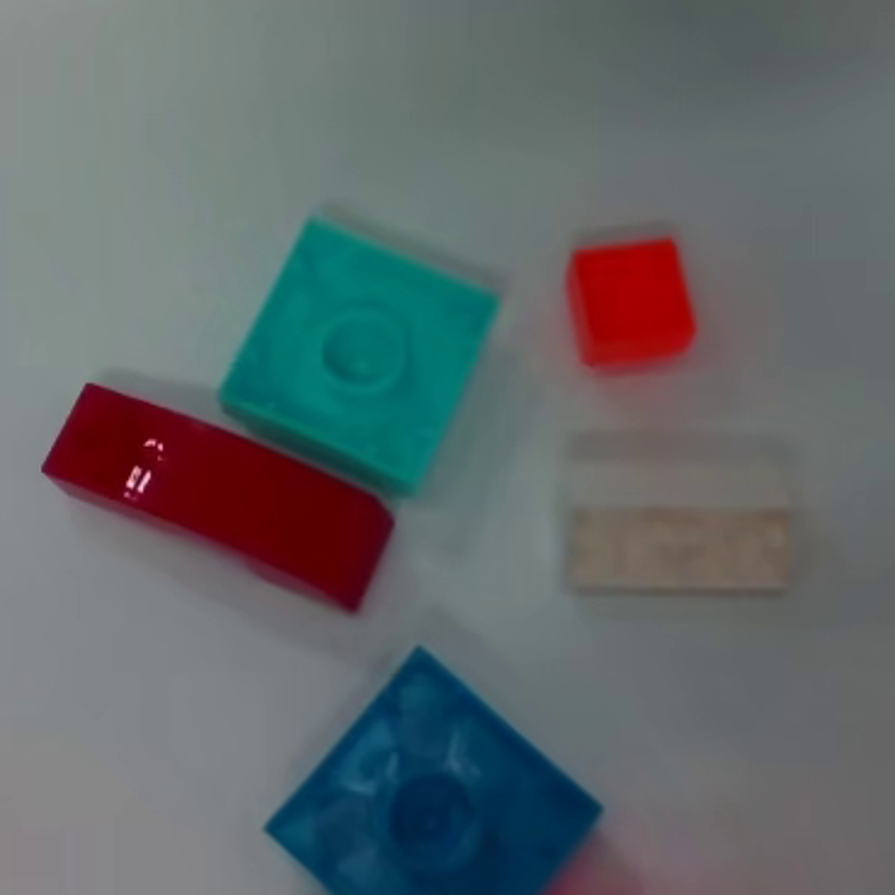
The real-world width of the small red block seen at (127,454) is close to 1.5 cm.
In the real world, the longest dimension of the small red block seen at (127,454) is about 4.9 cm.
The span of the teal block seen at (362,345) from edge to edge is 3.1 cm.
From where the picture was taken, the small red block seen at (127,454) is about 21.0 cm away.
